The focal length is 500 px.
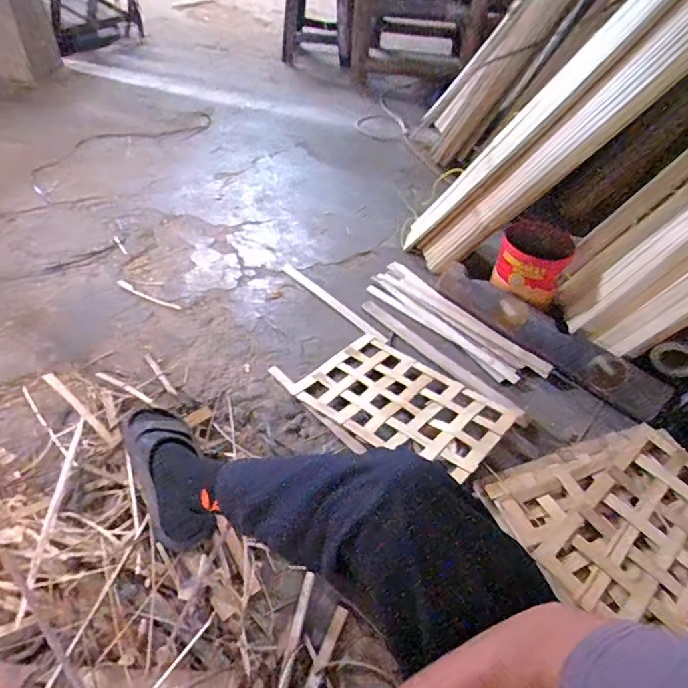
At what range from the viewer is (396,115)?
187.8 centimetres

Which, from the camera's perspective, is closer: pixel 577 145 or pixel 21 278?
pixel 577 145

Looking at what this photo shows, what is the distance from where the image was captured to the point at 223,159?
1547 millimetres

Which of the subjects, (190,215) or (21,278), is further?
(190,215)

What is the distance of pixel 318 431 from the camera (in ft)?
2.819

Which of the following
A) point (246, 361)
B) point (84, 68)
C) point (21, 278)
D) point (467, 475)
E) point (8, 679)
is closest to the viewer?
point (8, 679)

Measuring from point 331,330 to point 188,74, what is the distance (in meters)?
1.862

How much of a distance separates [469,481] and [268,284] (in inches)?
24.68

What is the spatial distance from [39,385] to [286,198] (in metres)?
0.829

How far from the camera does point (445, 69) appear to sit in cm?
205.1

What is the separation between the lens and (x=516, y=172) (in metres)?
1.107

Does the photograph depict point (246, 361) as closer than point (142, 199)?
Yes

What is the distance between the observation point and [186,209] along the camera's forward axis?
1339 mm

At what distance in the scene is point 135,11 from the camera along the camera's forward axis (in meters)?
2.260

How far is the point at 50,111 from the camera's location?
186.6cm

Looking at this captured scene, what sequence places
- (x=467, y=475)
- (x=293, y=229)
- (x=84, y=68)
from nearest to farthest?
(x=467, y=475) → (x=293, y=229) → (x=84, y=68)

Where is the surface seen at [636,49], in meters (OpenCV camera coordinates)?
(0.580, -0.583, 0.981)

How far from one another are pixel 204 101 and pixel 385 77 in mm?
774

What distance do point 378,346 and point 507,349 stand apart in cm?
25.4

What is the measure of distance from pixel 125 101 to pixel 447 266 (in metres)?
1.550

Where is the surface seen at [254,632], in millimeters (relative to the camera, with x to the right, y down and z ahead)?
(-114, 367, 629)

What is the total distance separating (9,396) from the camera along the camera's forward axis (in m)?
0.877

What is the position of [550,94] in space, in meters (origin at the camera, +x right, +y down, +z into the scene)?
(0.460, -0.557, 1.106)
